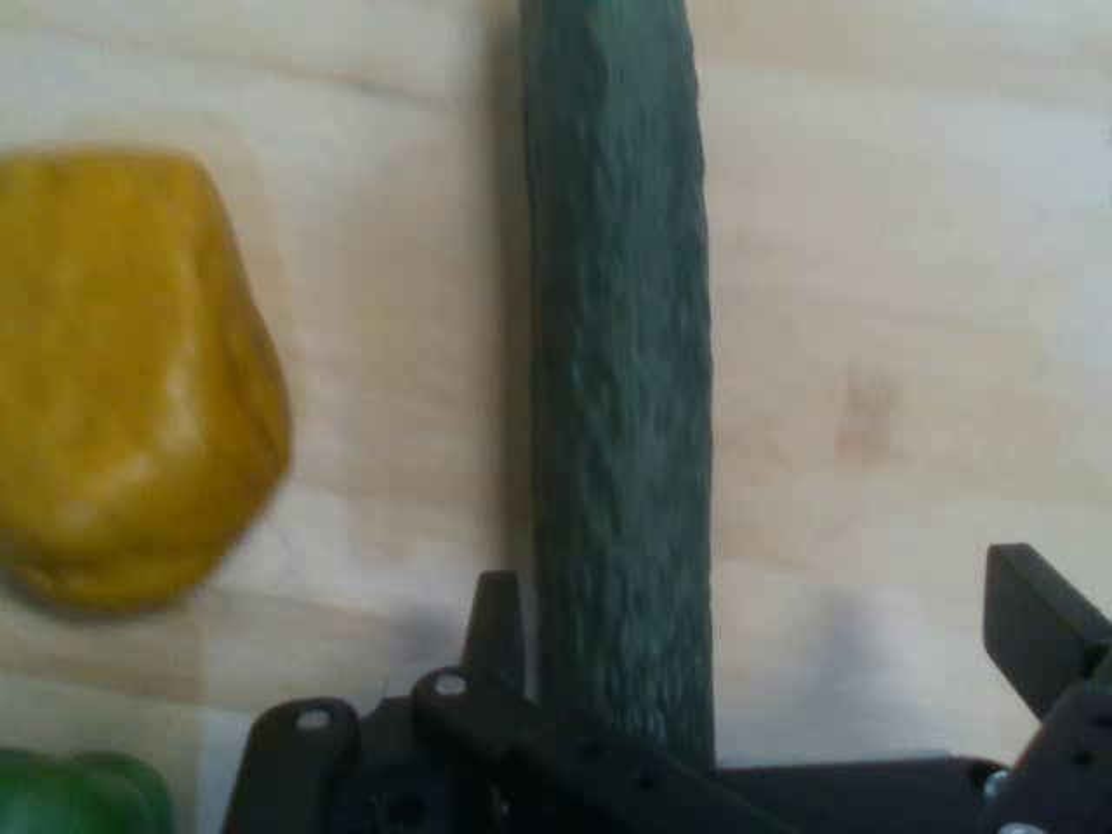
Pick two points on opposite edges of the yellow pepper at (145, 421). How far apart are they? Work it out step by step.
True size ≈ 8.9 cm
Edge pixels: (145, 150), (145, 610)
Apparent size = 610 - 150 = 460 px
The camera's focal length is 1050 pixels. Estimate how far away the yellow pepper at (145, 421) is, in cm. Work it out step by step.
Distance from the camera = focal length · true size / apparent size = 1050 · 8.9 / 460 = 20.3 cm
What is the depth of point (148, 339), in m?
0.190
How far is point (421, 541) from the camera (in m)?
0.229
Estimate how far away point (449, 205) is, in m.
0.249
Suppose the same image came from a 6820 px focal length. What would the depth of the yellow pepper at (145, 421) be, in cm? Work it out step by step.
Distance from the camera = focal length · true size / apparent size = 6820 · 8.9 / 460 = 132.0 cm
